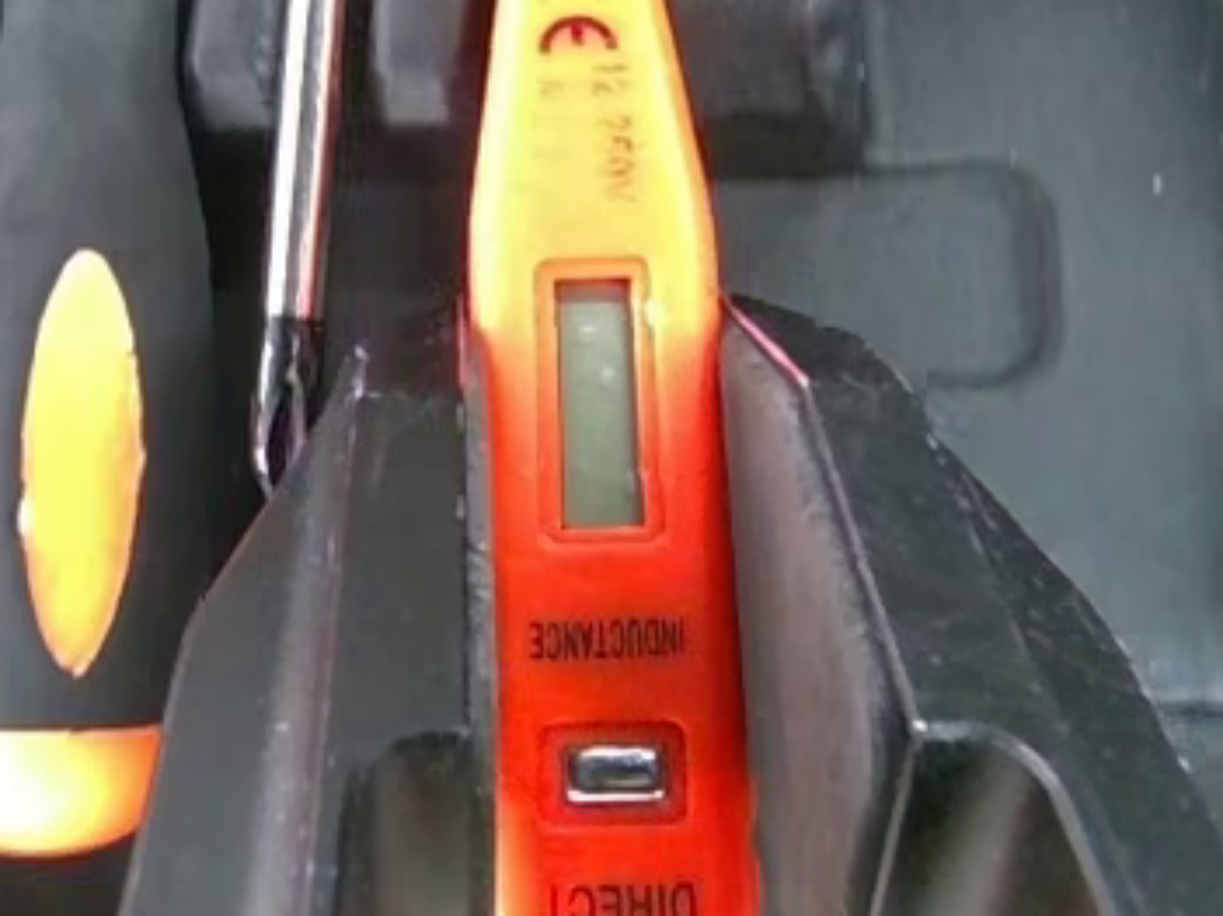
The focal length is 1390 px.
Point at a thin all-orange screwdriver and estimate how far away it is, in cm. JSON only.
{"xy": [566, 172], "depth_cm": 9.6}
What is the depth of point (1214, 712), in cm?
10.9
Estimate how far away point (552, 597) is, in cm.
8.5
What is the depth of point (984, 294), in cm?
11.9
